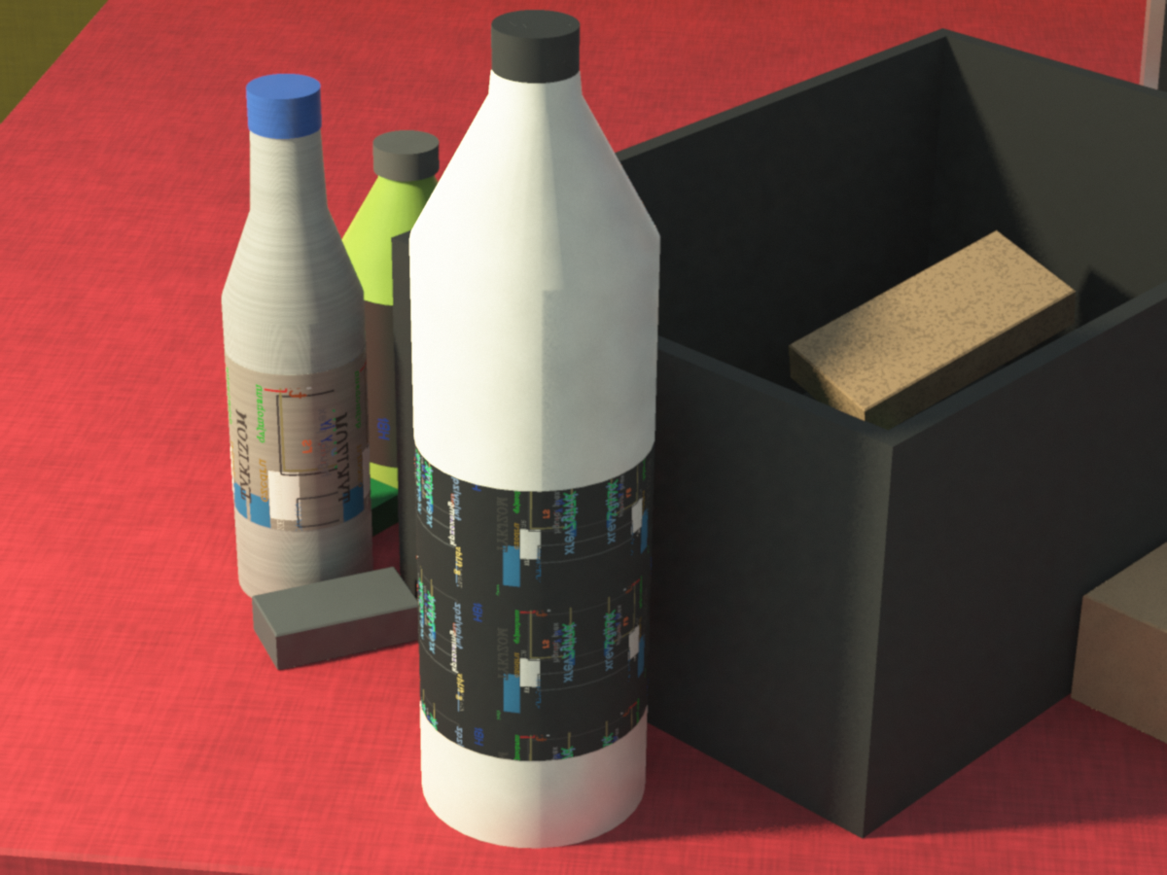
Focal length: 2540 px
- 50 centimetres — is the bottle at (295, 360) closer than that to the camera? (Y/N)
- N
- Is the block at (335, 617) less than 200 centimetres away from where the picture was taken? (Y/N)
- Y
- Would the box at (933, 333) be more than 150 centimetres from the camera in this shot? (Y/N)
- N
